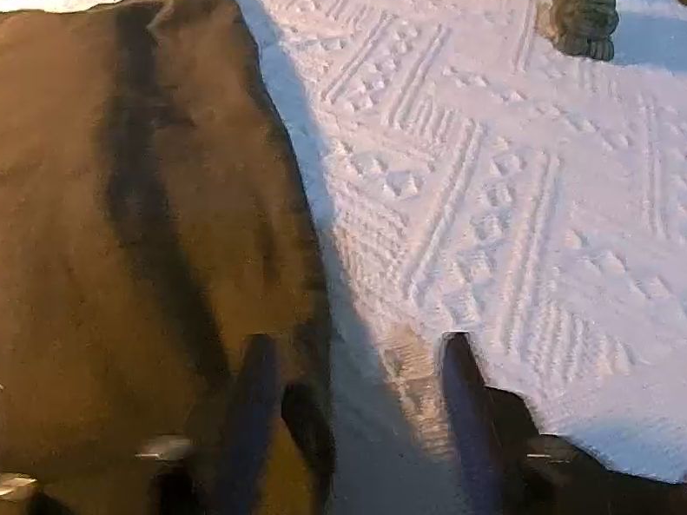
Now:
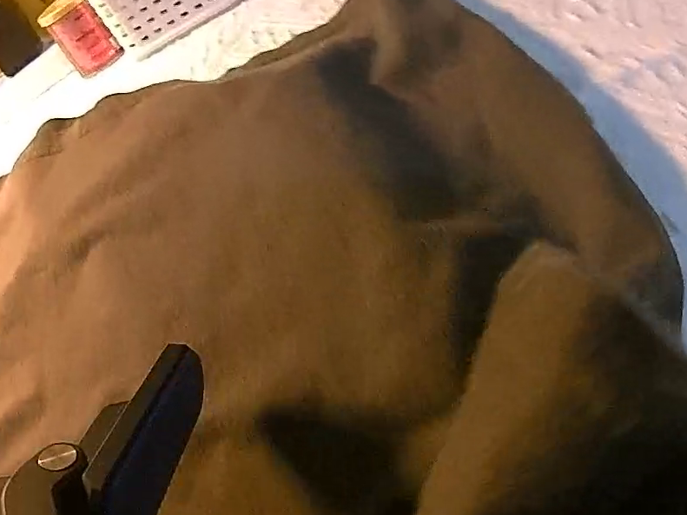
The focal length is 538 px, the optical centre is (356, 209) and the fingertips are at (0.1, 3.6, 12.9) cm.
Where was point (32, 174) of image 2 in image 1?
out of view
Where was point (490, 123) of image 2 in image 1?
[199, 57]
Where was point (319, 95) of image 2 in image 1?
[112, 29]
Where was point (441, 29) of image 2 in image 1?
[205, 2]
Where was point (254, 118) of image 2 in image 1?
[71, 36]
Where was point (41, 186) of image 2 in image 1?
out of view
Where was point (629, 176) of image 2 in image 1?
[267, 93]
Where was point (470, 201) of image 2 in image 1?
[163, 93]
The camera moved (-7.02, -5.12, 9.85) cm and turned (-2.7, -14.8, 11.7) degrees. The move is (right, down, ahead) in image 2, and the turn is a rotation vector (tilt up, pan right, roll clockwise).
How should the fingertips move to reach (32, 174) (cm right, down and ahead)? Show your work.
In image 1: out of view, so can't triangulate
Estimated depth ≈ 24.9 cm
Right of the camera ≈ -17.3 cm
Down from the camera ≈ -1.9 cm
Offset = (right, down, depth) - fingertips = (-17.3, -1.9, 24.9) - (0.1, 3.6, 12.9) = (-17.4, -5.5, 12.0) cm
Between the fingers? no
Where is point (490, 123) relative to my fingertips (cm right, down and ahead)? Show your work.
In image 1: (199, 57)
Lens distortion: too large to triangulate
Estimated depth ≈ 16.5 cm
Right of the camera = (x - centre x) · depth / focal length = (490 - 356) · 16.5 / 538 = 4.1 cm
Down from the camera = (y - centre y) · depth / focal length = (123 - 209) · 16.5 / 538 = -2.6 cm
Offset = (right, down, depth) - fingertips = (4.1, -2.6, 16.5) - (0.1, 3.6, 12.9) = (4.0, -6.2, 3.6) cm
Between the fingers? no
